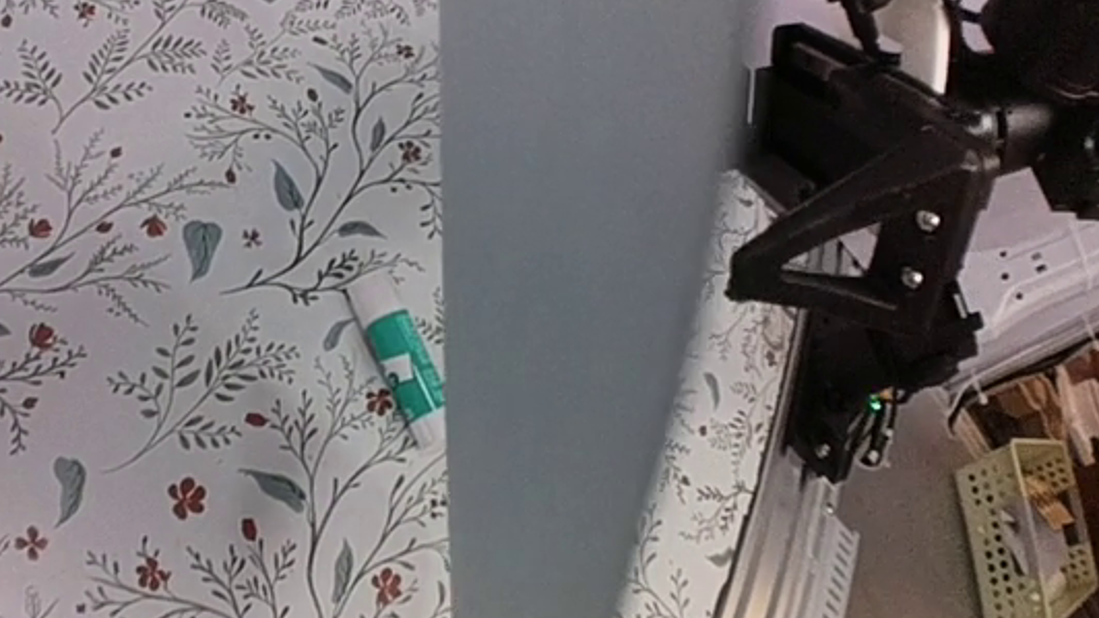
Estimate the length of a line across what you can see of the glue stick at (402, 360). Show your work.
Real size ≈ 2.4 cm
Edges: (382, 370), (427, 349)
Size in the image = √((427 - 382)² + (370 - 349)²) = 50 px
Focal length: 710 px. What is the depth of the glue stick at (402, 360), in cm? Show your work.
Distance = focal length × real size / size in the image = 710 × 2.4 / 50 = 34.1 cm
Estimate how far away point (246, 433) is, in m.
0.297
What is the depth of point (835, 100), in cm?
21.1
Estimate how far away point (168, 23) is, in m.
0.371
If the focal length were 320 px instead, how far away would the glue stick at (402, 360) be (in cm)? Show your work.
Distance = focal length × real size / size in the image = 320 × 2.4 / 50 = 15.4 cm
